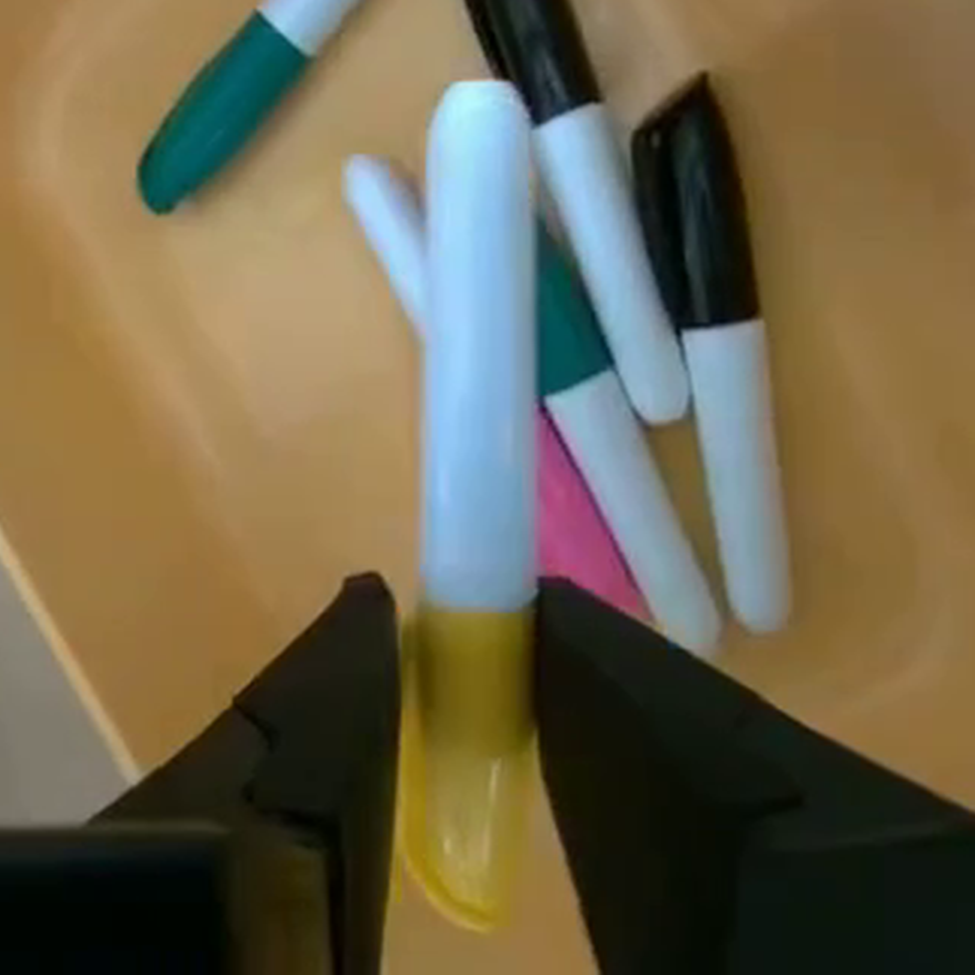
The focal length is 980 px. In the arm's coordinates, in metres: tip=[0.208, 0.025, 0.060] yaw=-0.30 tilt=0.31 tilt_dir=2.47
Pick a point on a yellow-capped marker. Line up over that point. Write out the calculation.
Yellow-capped marker: pixel (472, 614)
Spot straight below the gripper: (451, 612)
Gap right in the image ≈ 0.005 m
Gap up in the image ≈ 0.006 m
Image right, in the arm's axes = (cos(yaw), sin(yaw)) = (cos(-0.30), sin(-0.30)) = (0.955, -0.296)
Image up, in the arm's axes = (-sin(yaw), cos(yaw)) = (0.296, 0.955)
Move = gap right × image right + gap up × image up = 0.005 × (0.955, -0.296) + 0.006 × (0.296, 0.955) = (0.007, 0.004) m
Target = tip + move = (0.208, 0.025) + (0.007, 0.004) = (0.215, 0.029) m
Length of the move = √(0.007² + 0.004²) = 0.008 m
Lined up before moving (within 0.02 m)? 0.008 < 0.02, so yes
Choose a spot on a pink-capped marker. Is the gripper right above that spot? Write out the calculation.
Pink-capped marker: pixel (599, 559)
Spot straight below the gripper: (451, 612)
Gap right in the image ≈ 0.013 m
Gap up in the image ≈ -0.012 m (as if seen from straight overhead; perspective puts the point's pixel above the landing spot)
Image right, in the arm's axes = (cos(yaw), sin(yaw)) = (cos(-0.30), sin(-0.30)) = (0.955, -0.296)
Image up, in the arm's axes = (-sin(yaw), cos(yaw)) = (0.296, 0.955)
Move = gap right × image right + gap up × image up = 0.013 × (0.955, -0.296) + (-0.012) × (0.296, 0.955) = (0.009, -0.015) m
Target = tip + move = (0.208, 0.025) + (0.009, -0.015) = (0.217, 0.010) m
Length of the move = √(0.009² + (-0.015)²) = 0.017 m
Lined up (within 0.02 m)? 0.017 < 0.02, so yes
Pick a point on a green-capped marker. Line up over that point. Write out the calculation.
Green-capped marker: pixel (264, 55)
Spot straight below the gripper: (451, 612)
Gap right in the image ≈ -0.045 m
Gap up in the image ≈ 0.069 m
Image right, in the arm's axes = (cos(yaw), sin(yaw)) = (cos(-0.30), sin(-0.30)) = (0.955, -0.296)
Image up, in the arm's axes = (-sin(yaw), cos(yaw)) = (0.296, 0.955)
Move = gap right × image right + gap up × image up = -0.045 × (0.955, -0.296) + 0.069 × (0.296, 0.955) = (-0.023, 0.079) m
Target = tip + move = (0.208, 0.025) + (-0.023, 0.079) = (0.185, 0.104) m
Length of the move = √((-0.023)² + 0.079²) = 0.082 m
Lined up before moving (within 0.02 m)? 0.082 ≥ 0.02, so no
